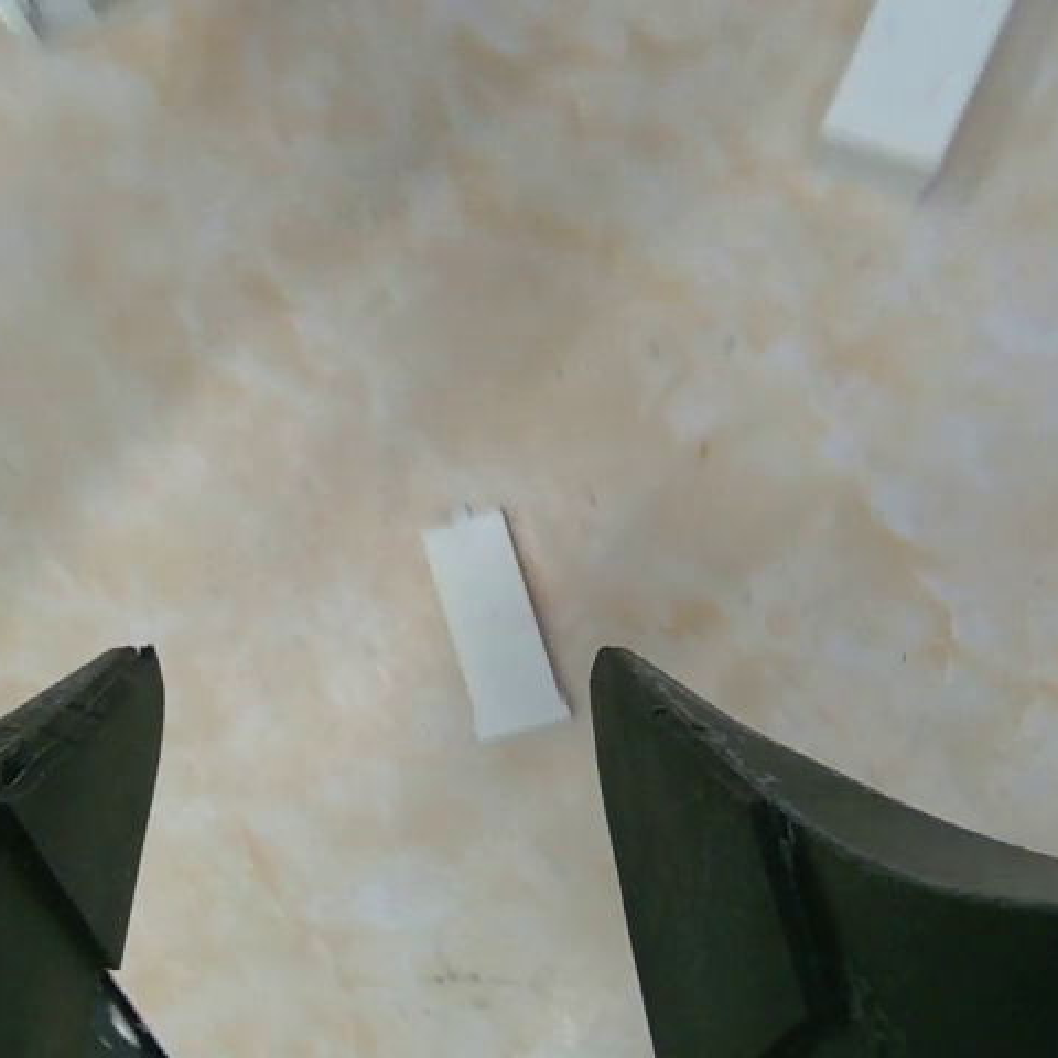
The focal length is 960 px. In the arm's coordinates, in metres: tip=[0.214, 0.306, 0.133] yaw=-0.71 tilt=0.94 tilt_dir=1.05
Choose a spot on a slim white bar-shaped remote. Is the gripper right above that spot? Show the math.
Slim white bar-shaped remote: pixel (494, 633)
Where the gripper would land: (486, 630)
Error right in the image: about 0.003 m
Error up in the image: about -0.002 m
Image right, in the arm's axes = (cos(yaw), sin(yaw)) = (cos(-0.71), sin(-0.71)) = (0.758, -0.652)
Image up, in the arm's axes = (-sin(yaw), cos(yaw)) = (0.652, 0.758)
Move = error right * image right + error up * image up = 0.003 * (0.758, -0.652) + (-0.002) * (0.652, 0.758) = (0.001, -0.003) m
Target = tip + move = (0.214, 0.306) + (0.001, -0.003) = (0.215, 0.303) m
Length of the move = sqrt(0.001^2 + (-0.003)^2) = 0.003 m
Lined up (within 0.02 m)? 0.003 < 0.02, so yes
